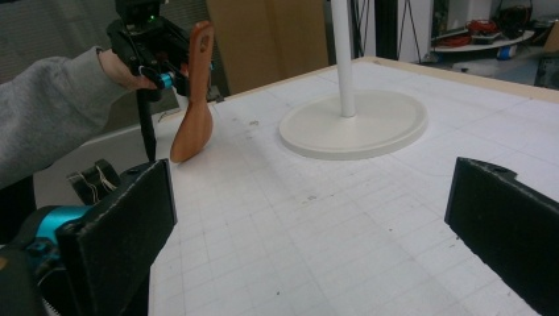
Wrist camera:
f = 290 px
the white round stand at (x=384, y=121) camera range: 38.1 cm.
